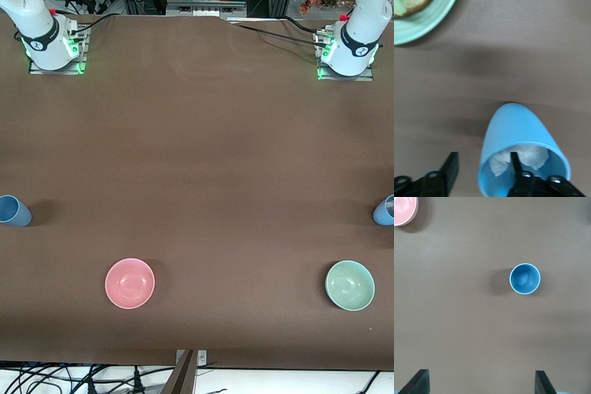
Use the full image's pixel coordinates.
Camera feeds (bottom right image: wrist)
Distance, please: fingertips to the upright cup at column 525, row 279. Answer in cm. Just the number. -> 43.2
